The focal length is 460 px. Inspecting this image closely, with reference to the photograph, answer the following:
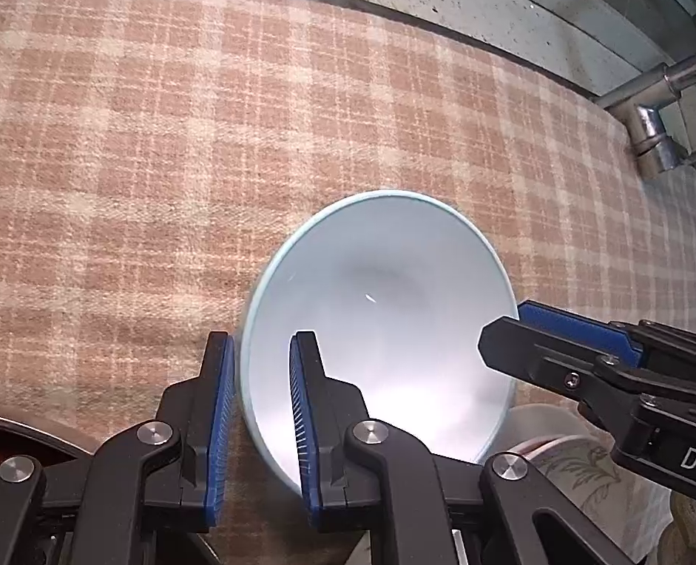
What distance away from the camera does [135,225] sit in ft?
0.55

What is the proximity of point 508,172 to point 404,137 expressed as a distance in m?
0.08

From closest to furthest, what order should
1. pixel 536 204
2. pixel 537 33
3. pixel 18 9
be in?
pixel 18 9 < pixel 536 204 < pixel 537 33

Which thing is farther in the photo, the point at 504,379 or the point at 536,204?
the point at 536,204

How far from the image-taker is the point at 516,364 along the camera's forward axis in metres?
0.15

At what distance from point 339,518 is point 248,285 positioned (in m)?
0.13

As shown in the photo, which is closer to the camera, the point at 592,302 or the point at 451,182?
the point at 451,182

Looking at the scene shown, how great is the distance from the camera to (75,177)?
15.5cm

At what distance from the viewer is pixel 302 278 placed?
0.15 meters

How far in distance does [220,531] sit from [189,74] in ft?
0.67

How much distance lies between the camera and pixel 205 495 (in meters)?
0.07

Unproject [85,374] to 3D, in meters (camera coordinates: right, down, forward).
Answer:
(-0.098, 0.038, 0.150)

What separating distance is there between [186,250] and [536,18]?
16.48 inches

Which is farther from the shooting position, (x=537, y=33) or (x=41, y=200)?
(x=537, y=33)

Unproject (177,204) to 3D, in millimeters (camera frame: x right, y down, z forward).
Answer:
(-69, -31, 173)

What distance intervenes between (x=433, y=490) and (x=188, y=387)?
5.8 cm

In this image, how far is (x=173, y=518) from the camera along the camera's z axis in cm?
6.6

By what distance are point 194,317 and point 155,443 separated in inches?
3.99

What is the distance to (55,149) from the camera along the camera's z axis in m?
0.15

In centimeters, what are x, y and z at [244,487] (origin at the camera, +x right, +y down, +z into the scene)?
(-4.0, 8.8, 17.7)

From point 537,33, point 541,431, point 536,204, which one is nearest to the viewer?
point 541,431

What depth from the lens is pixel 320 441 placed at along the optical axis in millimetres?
80

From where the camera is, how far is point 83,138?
157mm
